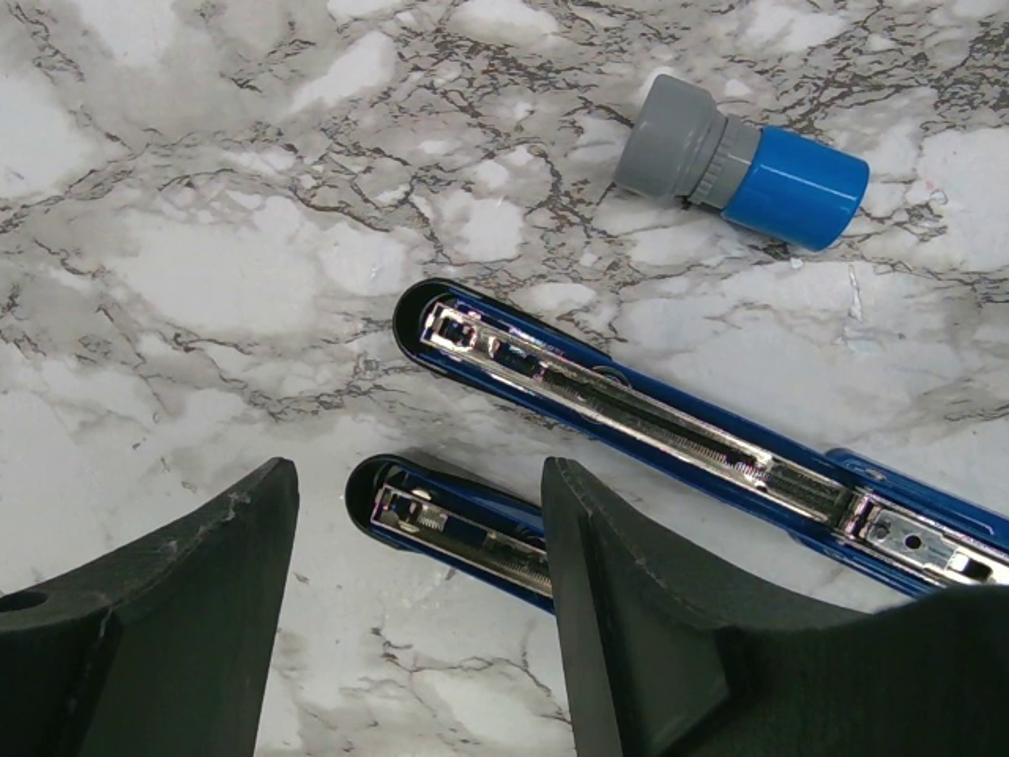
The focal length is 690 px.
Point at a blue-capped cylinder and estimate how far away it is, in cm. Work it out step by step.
Location: (781, 182)
Edge pixels: (634, 127), (854, 212)
Size in the image = √((854 - 634)² + (212 - 127)²) = 236 px
Physical size ≈ 6.4 cm
Depth = focal length · physical size / size in the image = 690 · 6.4 / 236 = 18.7 cm
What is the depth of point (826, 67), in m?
0.205
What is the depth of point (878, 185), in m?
0.204
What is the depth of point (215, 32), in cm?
24.0
